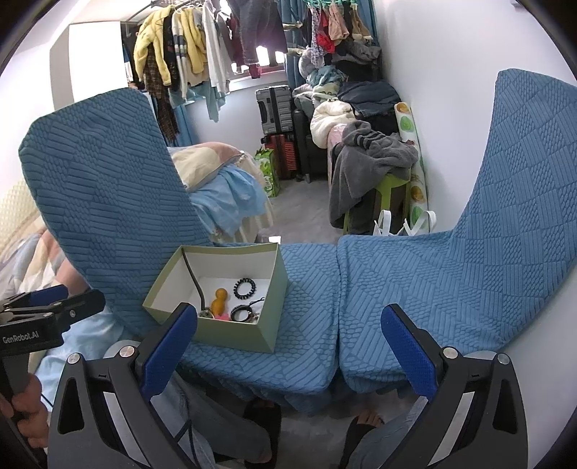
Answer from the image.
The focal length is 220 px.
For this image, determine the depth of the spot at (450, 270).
Approximately 43.2 cm.
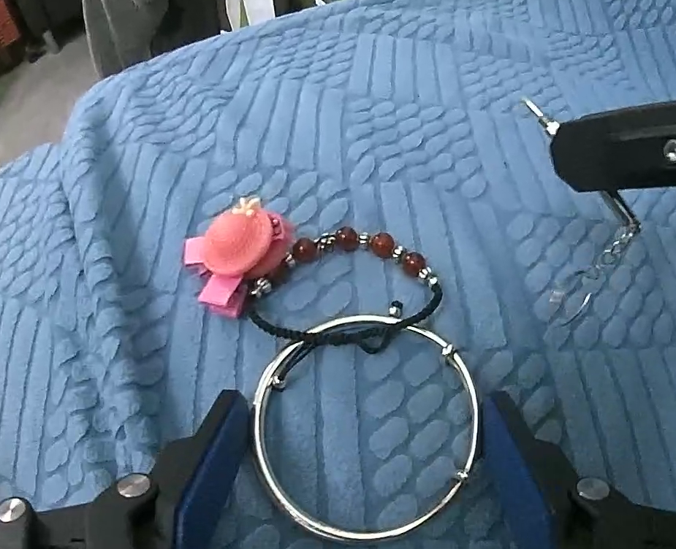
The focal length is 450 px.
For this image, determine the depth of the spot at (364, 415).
Approximately 12.4 cm.
